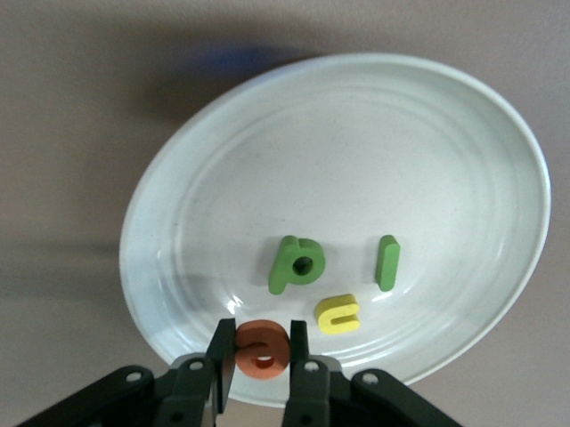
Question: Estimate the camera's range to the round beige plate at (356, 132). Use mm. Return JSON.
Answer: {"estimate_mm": 151}

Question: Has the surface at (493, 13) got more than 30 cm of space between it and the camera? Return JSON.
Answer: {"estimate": false}

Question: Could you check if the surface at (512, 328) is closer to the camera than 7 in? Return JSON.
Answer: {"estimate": false}

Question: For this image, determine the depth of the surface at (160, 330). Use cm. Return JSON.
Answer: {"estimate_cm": 16.9}

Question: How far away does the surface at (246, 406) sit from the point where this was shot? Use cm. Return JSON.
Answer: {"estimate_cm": 24.6}

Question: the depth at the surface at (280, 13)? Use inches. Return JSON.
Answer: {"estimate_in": 5.1}

